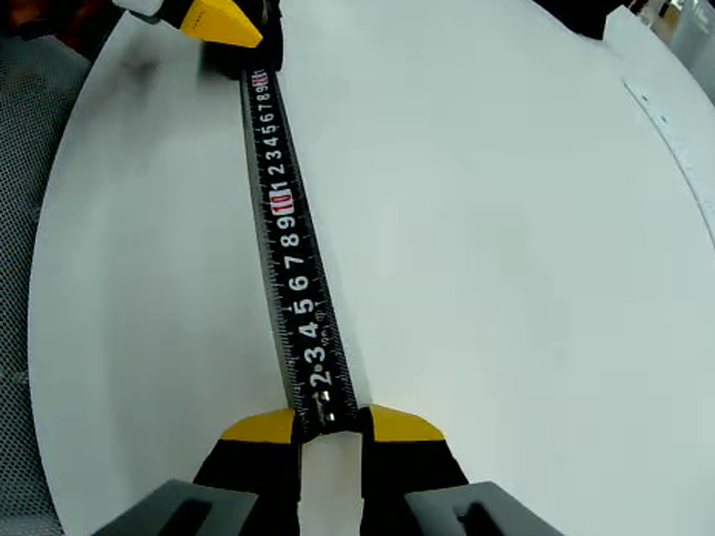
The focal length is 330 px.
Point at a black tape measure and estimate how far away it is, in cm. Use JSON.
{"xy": [303, 318], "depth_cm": 11.9}
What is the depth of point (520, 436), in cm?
11.5
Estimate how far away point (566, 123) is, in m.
0.183
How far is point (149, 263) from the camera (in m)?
0.149
